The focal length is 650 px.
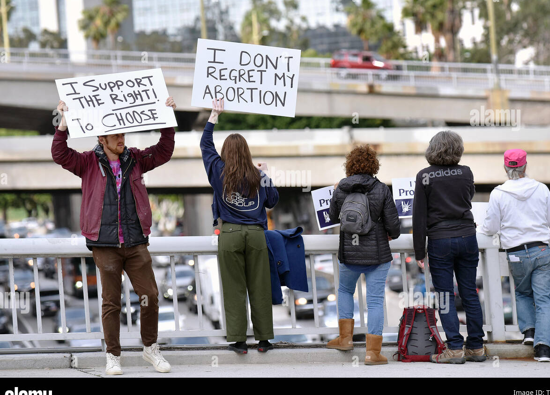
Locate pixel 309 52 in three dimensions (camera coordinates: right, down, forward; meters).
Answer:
(3.61, -15.03, 67.04)

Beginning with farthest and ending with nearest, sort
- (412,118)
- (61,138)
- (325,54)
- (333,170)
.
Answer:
(325,54), (412,118), (333,170), (61,138)

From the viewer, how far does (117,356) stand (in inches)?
217

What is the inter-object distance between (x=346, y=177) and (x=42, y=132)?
43.9 m

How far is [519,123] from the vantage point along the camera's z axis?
30380 mm

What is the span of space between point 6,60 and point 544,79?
26.0 m

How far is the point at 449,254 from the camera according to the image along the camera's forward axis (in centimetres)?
574

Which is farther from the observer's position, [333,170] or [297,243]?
[333,170]

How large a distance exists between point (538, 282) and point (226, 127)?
4946cm

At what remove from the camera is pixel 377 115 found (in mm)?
32225

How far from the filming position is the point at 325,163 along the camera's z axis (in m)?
24.7

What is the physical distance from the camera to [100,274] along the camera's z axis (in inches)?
210

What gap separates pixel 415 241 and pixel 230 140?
1869 millimetres

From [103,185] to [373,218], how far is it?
235 cm

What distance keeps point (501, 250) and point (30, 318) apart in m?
26.3

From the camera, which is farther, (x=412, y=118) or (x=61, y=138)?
(x=412, y=118)

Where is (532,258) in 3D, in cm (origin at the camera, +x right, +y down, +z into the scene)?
(235, 56, 587)

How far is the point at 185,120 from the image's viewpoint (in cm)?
3878

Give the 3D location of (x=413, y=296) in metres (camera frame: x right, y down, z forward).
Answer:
(1.36, 0.97, 6.35)

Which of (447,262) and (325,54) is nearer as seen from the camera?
(447,262)

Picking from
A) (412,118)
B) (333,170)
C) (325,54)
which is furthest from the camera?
(325,54)

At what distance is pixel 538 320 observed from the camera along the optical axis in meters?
5.84

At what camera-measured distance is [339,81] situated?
104 ft
